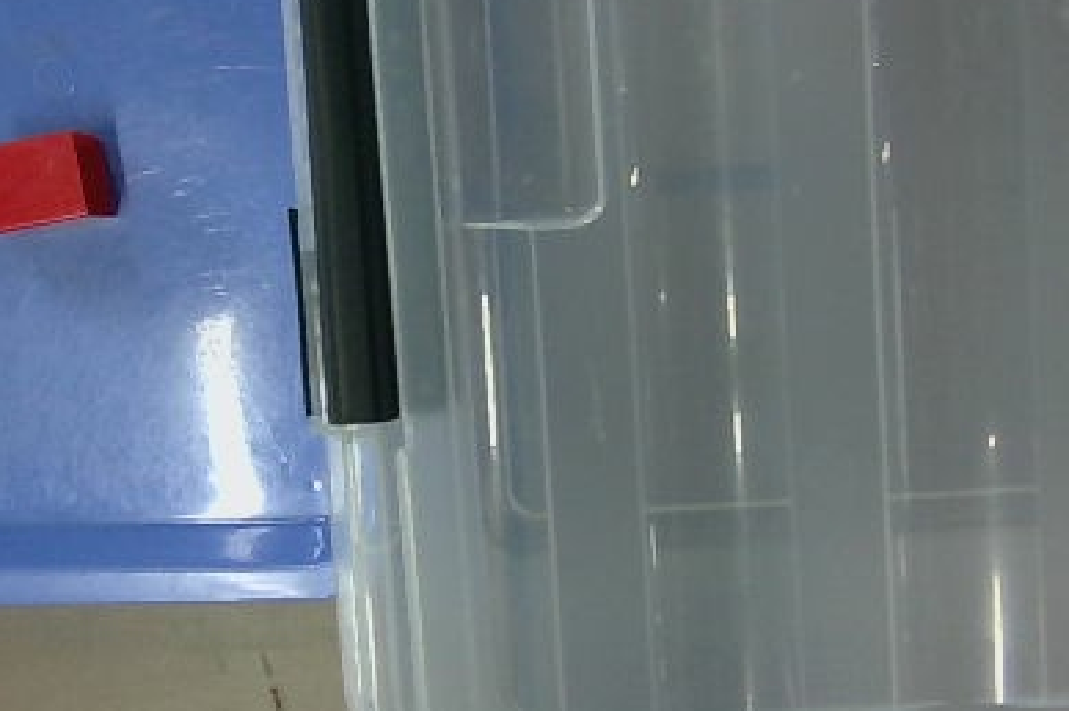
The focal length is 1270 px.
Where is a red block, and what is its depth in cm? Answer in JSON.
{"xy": [42, 180], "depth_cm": 45.6}
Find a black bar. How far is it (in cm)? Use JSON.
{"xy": [359, 381], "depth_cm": 31.0}
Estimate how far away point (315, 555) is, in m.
0.482
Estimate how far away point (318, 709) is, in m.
0.504
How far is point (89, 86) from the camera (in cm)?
48.2
